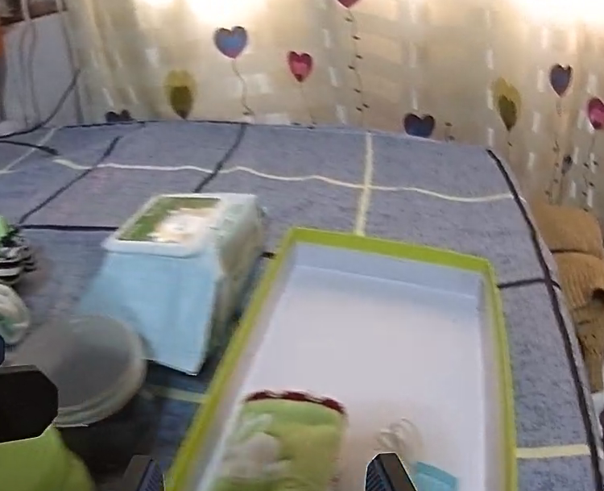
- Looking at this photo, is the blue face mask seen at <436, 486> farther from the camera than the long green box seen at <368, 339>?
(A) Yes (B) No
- B
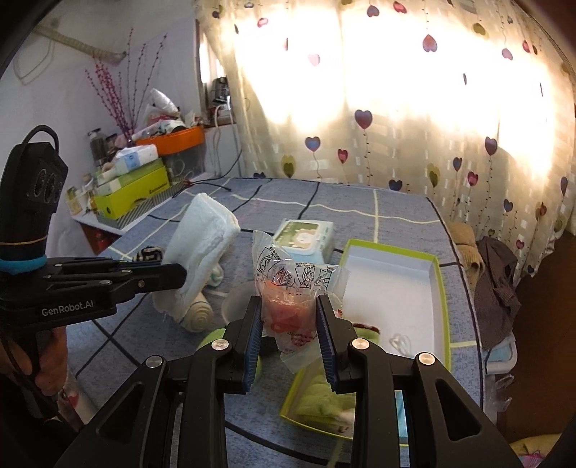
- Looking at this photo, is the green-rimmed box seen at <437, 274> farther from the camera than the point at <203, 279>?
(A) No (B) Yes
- B
